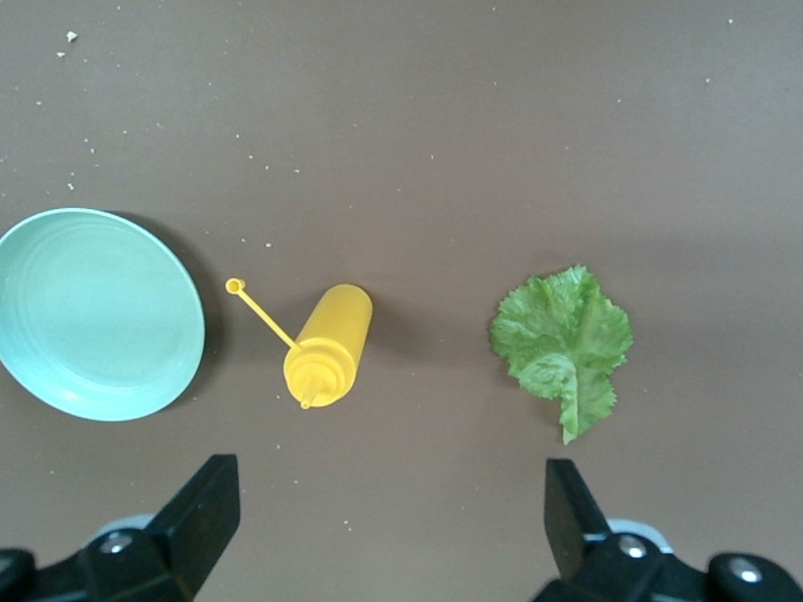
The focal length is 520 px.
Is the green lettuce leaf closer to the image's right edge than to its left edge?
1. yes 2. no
1
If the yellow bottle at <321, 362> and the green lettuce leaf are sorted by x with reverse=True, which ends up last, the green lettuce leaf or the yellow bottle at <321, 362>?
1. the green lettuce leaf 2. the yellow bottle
2
